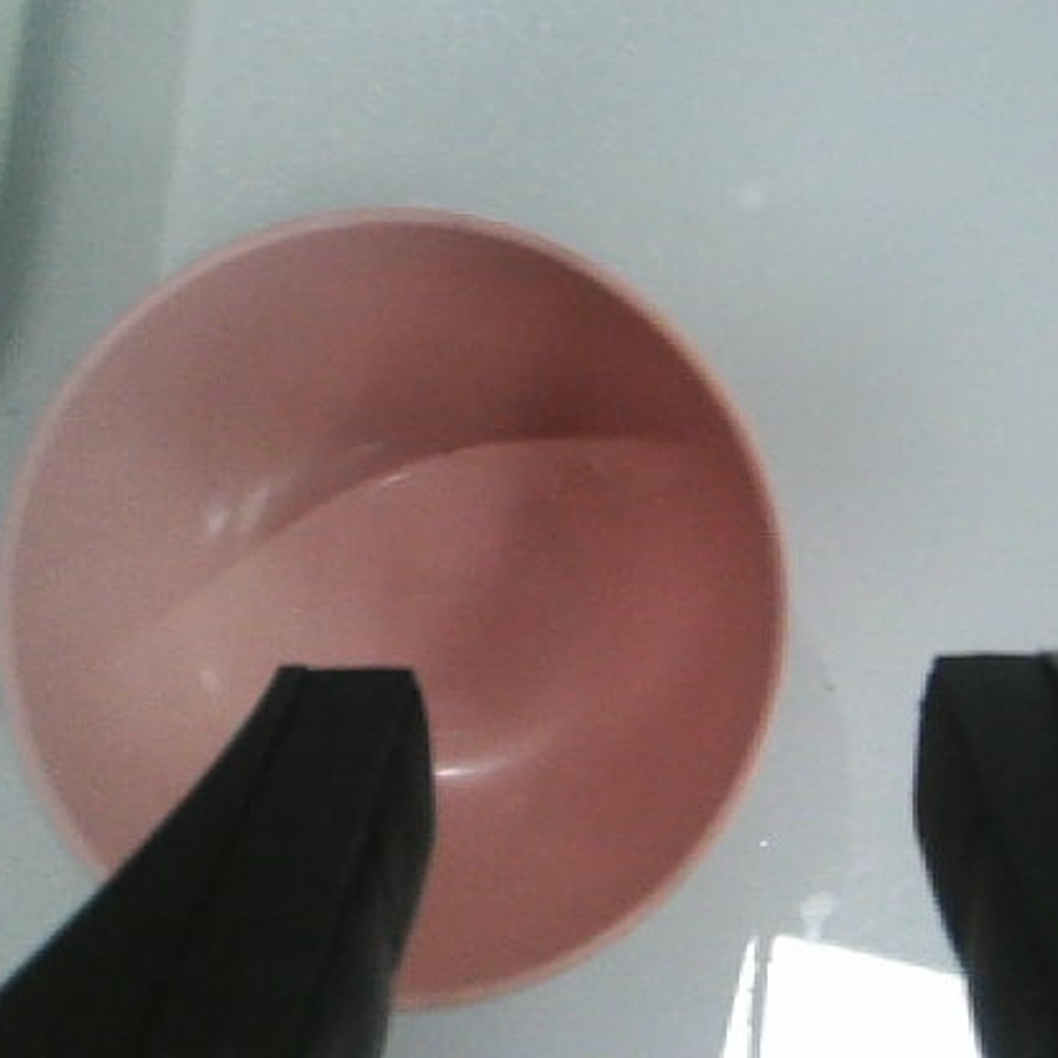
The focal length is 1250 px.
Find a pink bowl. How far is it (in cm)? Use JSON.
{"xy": [378, 439], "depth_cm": 25.6}
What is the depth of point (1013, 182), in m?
0.279
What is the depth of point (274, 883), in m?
0.084
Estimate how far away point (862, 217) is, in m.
0.277
